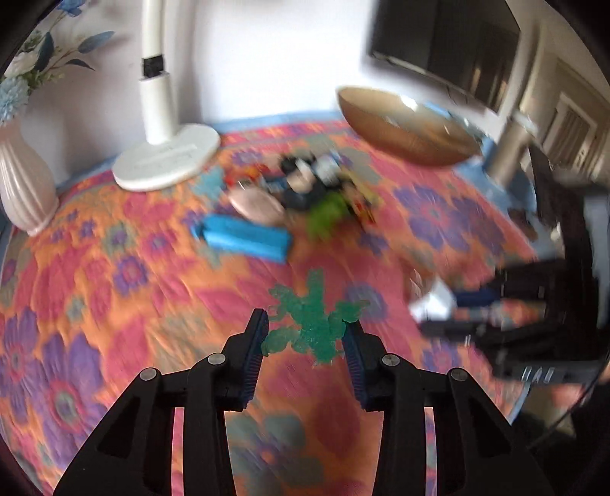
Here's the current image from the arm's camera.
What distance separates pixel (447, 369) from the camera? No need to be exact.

Somewhere near 14 cm.

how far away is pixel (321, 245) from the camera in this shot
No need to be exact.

Looks like 20 cm.

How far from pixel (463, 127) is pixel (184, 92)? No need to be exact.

Roughly 56 cm in a straight line.

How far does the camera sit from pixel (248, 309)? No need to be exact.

That's 15 cm.

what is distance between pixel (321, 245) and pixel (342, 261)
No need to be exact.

My estimate is 2 cm.

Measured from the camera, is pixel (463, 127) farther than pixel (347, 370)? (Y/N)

Y

